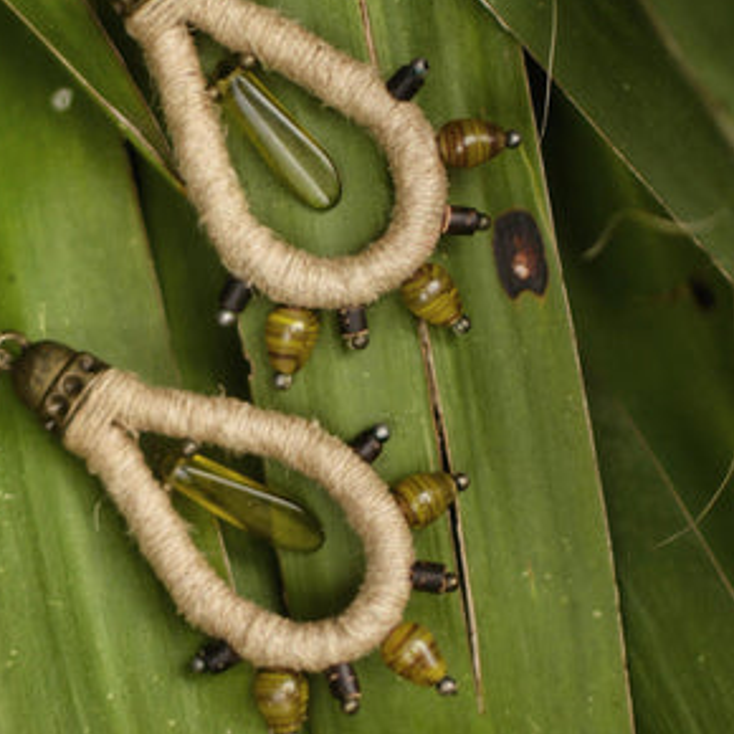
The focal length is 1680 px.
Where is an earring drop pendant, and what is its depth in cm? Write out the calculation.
Pixel: (241, 499)
Endpoints: (165, 461), (322, 542)
Size in pixels = sqrt((322 - 165)^2 + (542 - 461)^2) = 177 px
True size ≈ 1.8 cm
Distance from the camera = focal length * true size / size in pixels = 1680 * 1.8 / 177 = 17.1 cm
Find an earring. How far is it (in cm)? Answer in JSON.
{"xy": [168, 540], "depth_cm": 16.6}
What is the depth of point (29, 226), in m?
0.171
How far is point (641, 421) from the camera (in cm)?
18.4
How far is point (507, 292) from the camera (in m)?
0.171
